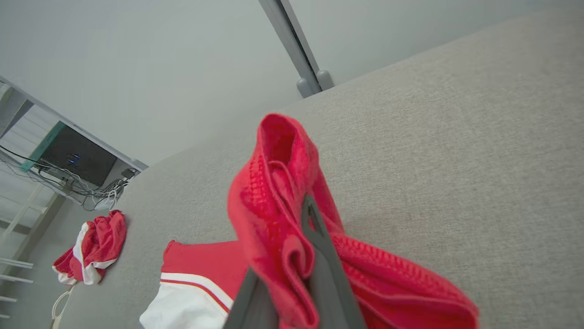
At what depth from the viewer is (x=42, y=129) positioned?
8.648 ft

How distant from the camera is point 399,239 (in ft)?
0.674

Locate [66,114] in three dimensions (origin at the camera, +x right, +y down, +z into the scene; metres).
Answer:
(-0.964, -0.292, 0.929)

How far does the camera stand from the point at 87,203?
2.009m

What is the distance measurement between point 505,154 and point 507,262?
0.101 meters

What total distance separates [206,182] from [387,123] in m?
0.316

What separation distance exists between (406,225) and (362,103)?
0.205 metres

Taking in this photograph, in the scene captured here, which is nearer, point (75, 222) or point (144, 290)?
point (144, 290)

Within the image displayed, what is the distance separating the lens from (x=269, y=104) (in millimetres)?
825

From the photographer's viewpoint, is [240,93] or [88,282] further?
[240,93]

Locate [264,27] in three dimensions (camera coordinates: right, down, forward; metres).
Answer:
(-0.075, -0.427, 0.612)

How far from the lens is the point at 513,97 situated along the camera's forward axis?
0.228m

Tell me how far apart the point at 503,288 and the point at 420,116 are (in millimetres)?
193

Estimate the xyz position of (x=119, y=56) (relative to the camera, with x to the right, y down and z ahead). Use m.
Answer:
(-0.556, -0.409, 0.707)

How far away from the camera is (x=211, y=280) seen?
0.856ft

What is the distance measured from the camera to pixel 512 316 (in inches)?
5.84

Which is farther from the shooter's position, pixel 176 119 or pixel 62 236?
pixel 62 236

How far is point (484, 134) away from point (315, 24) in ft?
1.790

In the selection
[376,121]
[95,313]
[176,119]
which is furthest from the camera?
[176,119]

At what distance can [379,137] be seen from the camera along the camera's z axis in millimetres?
279

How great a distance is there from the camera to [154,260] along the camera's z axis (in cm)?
36.9

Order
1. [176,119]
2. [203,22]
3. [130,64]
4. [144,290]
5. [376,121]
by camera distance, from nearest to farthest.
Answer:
[376,121], [144,290], [203,22], [130,64], [176,119]

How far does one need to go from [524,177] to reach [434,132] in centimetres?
9.1
